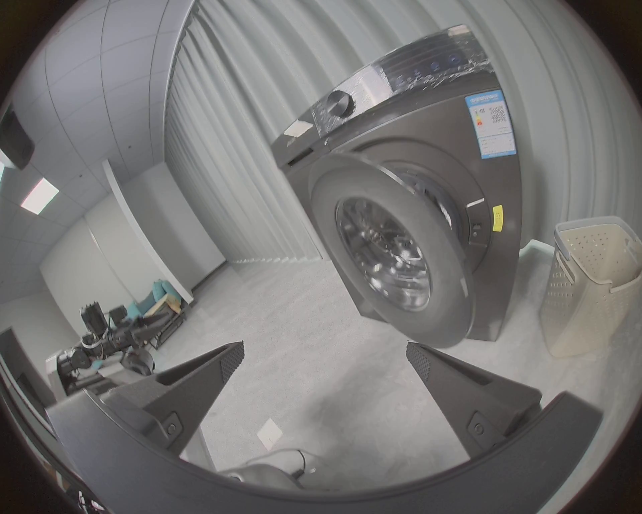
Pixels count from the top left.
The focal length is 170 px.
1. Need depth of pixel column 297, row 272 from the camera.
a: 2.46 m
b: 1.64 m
b: 1.64 m
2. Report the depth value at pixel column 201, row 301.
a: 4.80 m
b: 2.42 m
b: 2.42 m
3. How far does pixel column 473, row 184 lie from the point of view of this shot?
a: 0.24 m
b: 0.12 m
a: 0.24 m
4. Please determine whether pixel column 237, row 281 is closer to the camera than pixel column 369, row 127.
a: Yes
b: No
b: No
